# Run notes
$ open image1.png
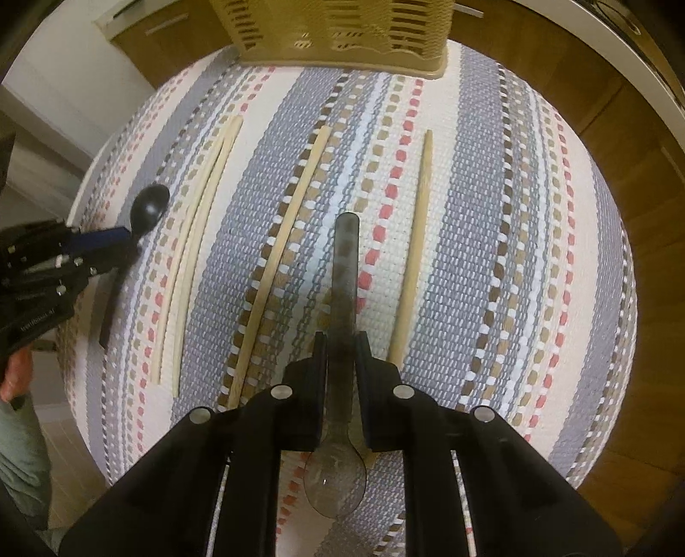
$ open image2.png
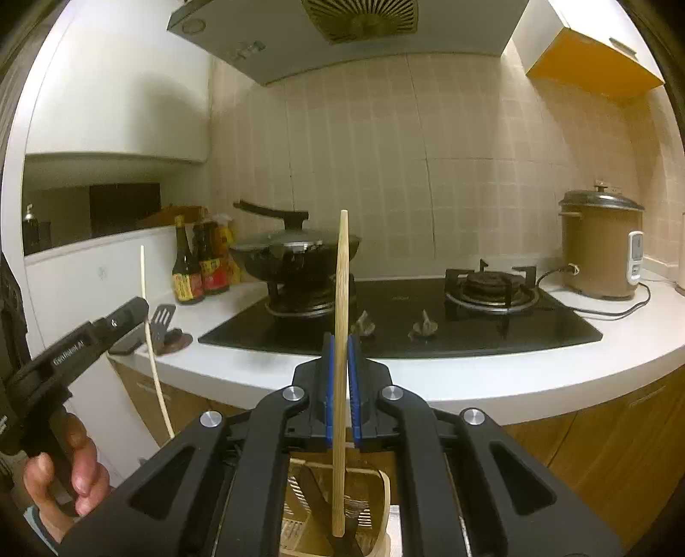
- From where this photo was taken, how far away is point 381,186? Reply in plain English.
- The depth is 77.9 cm.
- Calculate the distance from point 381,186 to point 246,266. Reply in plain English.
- My estimate is 48.1 cm.
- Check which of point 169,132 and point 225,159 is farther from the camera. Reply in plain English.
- Point 225,159 sits farther back.
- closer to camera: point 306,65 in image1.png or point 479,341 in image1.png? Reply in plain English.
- Closer: point 479,341 in image1.png
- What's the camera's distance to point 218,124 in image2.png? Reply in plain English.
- The camera is 85.8 cm from point 218,124 in image2.png.
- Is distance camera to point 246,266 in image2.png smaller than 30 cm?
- no
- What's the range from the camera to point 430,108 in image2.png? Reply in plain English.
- 67.2 cm.
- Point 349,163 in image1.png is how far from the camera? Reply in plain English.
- I'd say 14.5 cm.
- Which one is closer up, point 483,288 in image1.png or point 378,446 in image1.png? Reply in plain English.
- The nearer one is point 378,446 in image1.png.
